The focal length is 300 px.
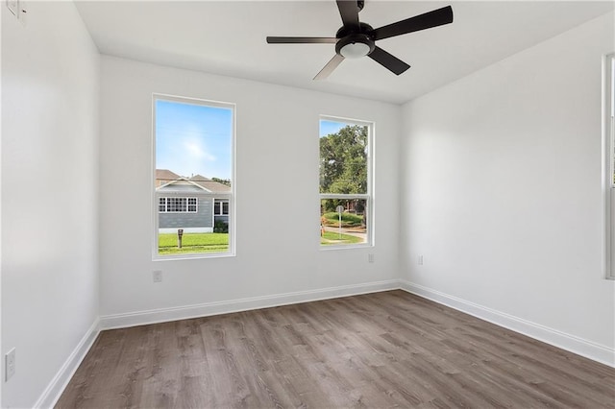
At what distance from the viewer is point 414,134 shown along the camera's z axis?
14.5 ft

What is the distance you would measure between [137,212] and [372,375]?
274cm

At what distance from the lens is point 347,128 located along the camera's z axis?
443 cm

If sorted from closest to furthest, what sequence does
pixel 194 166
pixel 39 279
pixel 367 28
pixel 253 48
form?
pixel 39 279, pixel 367 28, pixel 253 48, pixel 194 166

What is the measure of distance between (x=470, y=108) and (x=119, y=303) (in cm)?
442

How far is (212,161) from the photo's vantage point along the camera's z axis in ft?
12.0

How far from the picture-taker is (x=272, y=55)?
10.1 feet

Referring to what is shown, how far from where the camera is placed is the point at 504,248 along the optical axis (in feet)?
10.5

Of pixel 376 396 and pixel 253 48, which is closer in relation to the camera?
pixel 376 396

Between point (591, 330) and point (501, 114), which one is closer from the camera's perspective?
point (591, 330)

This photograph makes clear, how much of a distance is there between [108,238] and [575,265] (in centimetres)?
437

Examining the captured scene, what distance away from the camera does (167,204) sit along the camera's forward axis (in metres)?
3.44

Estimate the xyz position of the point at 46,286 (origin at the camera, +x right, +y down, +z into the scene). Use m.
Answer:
(-1.58, 0.50, 1.85)

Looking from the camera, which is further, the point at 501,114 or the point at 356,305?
the point at 356,305

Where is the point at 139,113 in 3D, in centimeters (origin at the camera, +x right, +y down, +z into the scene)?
(-177, -96, 322)

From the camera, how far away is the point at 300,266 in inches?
157

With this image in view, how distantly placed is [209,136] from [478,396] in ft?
11.5

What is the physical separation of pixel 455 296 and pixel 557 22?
291cm

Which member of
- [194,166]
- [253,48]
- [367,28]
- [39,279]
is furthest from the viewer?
[194,166]

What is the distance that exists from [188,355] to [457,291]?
3066mm

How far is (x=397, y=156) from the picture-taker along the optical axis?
4680 millimetres

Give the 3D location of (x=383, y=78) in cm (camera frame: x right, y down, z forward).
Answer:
(91, -151, 365)

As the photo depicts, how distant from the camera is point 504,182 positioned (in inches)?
126
